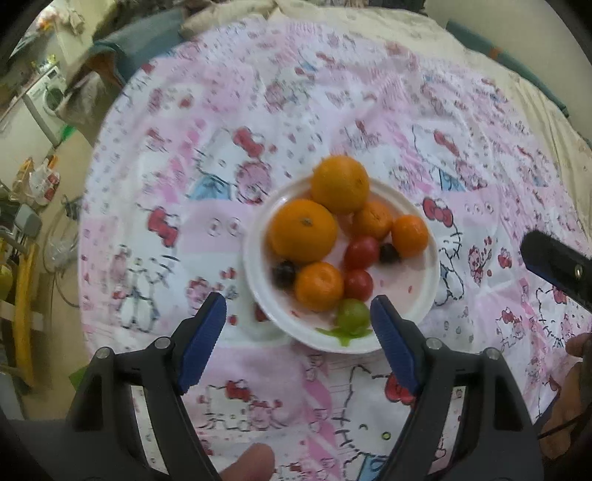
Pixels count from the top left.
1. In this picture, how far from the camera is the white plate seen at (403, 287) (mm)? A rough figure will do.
215 mm
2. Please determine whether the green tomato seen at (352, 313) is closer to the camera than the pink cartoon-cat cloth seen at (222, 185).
yes
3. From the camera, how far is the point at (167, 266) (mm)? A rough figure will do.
199 mm
